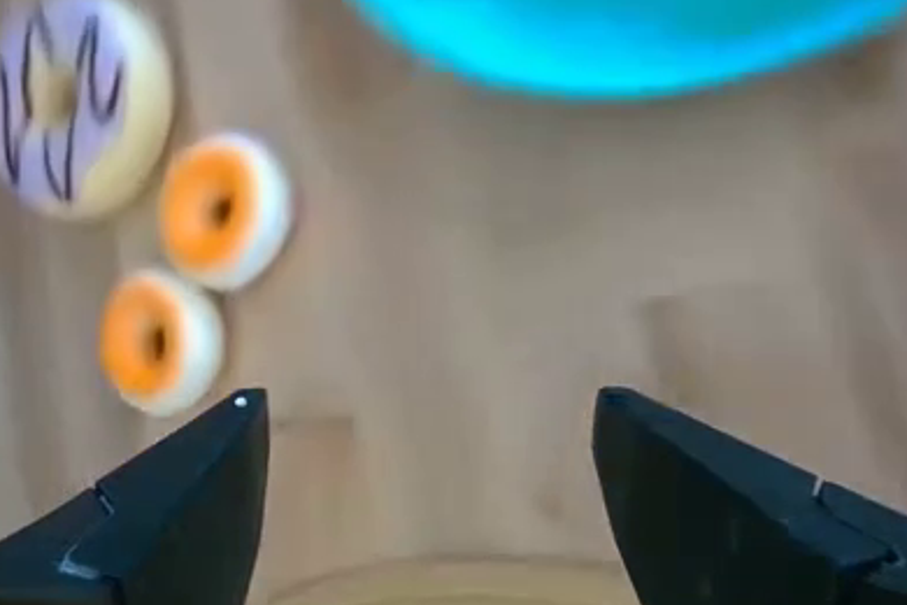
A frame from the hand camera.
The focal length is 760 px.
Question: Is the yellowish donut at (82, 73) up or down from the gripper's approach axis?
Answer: up

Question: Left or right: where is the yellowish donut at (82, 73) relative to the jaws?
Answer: left

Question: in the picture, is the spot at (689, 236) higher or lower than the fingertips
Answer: higher

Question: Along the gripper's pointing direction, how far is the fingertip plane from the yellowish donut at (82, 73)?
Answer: roughly 0.169 meters

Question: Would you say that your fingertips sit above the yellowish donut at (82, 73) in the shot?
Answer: no

